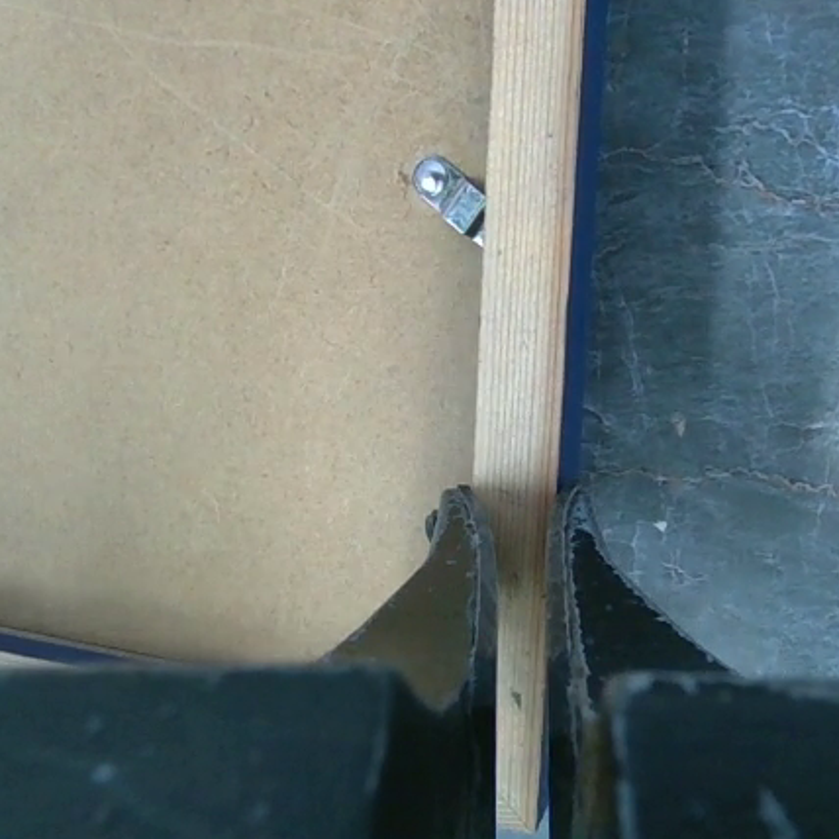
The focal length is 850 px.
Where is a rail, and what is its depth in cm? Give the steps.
Pixel: (534, 177)
Edge pixels: (478, 381), (564, 386)
Size in pixels = sqrt((564 - 478)^2 + (386 - 381)^2) = 86 px
True size ≈ 1.5 cm
Distance = focal length * true size / size in pixels = 850 * 1.5 / 86 = 14.8 cm
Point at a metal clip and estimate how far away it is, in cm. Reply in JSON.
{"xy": [445, 193], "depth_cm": 16.9}
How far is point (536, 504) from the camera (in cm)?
14.1
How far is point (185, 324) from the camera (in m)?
0.191
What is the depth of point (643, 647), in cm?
8.2
